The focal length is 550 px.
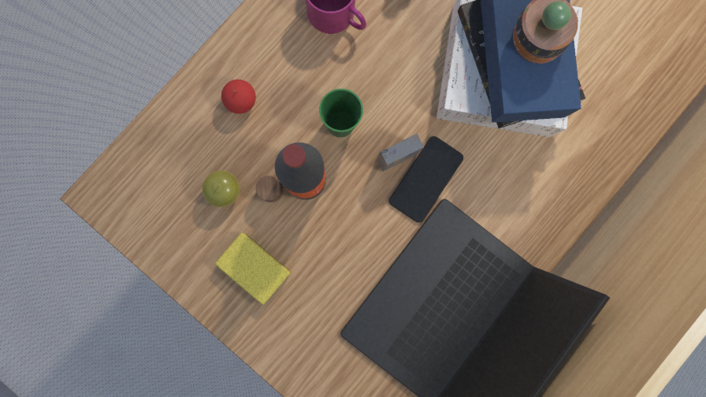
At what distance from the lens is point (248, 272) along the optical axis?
99.3cm

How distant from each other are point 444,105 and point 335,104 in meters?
0.196

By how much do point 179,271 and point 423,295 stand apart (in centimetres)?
45.1

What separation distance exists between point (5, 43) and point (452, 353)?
1.906m

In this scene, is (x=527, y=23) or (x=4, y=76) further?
(x=4, y=76)

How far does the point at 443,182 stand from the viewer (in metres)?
1.040

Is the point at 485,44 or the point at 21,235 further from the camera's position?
the point at 21,235

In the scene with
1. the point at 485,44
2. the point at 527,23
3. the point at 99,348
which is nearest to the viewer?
the point at 527,23

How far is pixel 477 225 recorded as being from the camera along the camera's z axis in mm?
1032

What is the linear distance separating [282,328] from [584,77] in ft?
2.451

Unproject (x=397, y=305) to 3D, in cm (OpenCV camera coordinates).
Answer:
(8.2, 19.6, 101.6)

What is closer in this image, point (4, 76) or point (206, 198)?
point (206, 198)

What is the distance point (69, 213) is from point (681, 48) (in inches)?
73.76

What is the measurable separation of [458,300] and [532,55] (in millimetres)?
447

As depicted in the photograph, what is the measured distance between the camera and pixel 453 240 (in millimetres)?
1028

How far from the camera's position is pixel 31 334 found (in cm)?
190.4

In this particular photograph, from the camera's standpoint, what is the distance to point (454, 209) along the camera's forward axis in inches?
40.66

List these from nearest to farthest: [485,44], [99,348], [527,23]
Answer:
[527,23] < [485,44] < [99,348]

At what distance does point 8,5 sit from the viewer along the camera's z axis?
198.5cm

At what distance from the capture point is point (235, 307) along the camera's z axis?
40.08 inches

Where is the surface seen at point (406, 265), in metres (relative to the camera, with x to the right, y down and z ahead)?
(0.098, 0.124, 1.022)

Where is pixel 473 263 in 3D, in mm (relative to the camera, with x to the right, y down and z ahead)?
(222, 120, 1026)

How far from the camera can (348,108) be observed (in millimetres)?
1018
